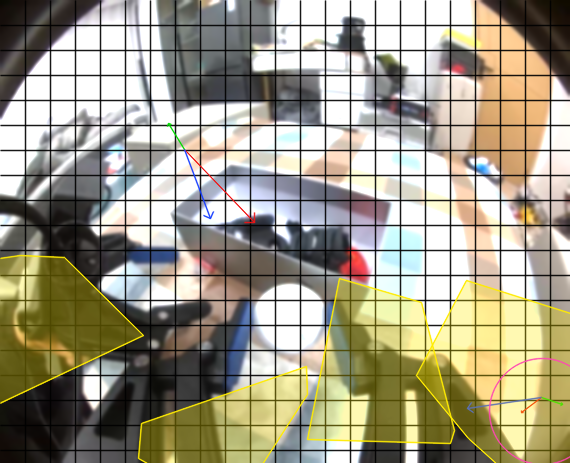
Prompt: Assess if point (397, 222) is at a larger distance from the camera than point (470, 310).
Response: Yes.

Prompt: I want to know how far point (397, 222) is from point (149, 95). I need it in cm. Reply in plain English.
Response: Around 337.8cm, point to point.

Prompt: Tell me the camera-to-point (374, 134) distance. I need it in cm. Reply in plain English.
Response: The depth is 120.8cm.

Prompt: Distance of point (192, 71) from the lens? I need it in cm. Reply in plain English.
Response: 164.5cm from the camera.

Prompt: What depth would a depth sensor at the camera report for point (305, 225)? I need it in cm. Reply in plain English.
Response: Point (305, 225) sits about 24.8cm away.

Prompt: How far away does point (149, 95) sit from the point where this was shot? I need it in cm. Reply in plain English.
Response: Approximately 197.6cm.

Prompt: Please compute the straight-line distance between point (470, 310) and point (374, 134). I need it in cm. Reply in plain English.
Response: Around 135.8cm.

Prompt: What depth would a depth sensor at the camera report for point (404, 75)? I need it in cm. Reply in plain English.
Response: Looks like 114.2cm.

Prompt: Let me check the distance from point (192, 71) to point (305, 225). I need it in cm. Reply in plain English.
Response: About 260.8cm, straight-line.

